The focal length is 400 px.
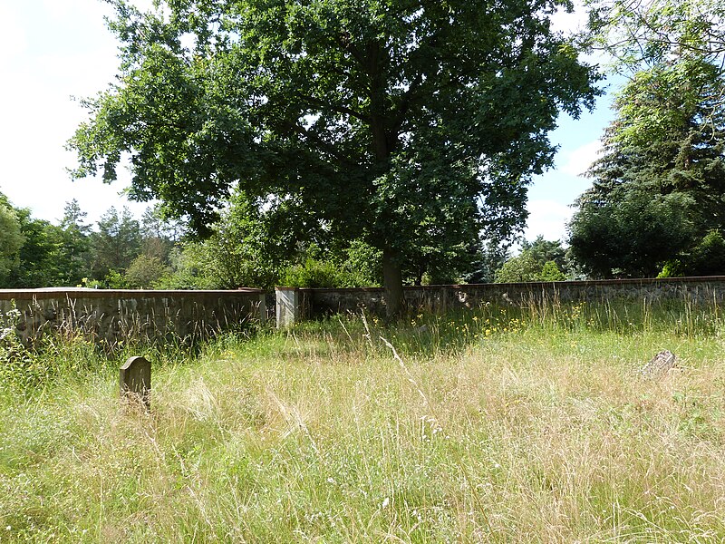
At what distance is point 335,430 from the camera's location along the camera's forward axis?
3027 millimetres

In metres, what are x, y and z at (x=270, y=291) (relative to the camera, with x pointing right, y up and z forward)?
(-3.63, -0.77, 15.69)

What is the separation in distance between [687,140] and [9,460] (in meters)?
25.8

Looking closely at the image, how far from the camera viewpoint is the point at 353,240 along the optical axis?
38.5ft

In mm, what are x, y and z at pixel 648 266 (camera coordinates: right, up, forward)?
(11829, 244, 16469)

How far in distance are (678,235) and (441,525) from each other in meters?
18.5

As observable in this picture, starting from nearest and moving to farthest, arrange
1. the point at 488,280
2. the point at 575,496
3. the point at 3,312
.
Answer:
the point at 575,496
the point at 3,312
the point at 488,280

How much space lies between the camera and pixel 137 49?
936 cm

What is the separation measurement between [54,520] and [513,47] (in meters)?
11.9

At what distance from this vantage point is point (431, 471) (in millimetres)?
2326

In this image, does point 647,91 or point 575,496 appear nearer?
point 575,496

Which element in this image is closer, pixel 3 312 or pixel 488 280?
pixel 3 312

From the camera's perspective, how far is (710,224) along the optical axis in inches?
775

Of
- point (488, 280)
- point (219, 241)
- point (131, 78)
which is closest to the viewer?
point (131, 78)

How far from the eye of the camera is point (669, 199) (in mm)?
16719

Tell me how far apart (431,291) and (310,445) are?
10.6 meters

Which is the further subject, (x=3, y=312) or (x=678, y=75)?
(x=678, y=75)

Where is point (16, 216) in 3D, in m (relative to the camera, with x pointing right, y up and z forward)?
(-22.81, 3.68, 26.27)

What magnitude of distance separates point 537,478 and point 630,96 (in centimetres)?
1130

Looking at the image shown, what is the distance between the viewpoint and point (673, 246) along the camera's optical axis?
15.8m

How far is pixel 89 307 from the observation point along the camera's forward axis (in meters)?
5.89

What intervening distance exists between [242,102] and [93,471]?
7896mm

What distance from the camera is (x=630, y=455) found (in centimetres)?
240
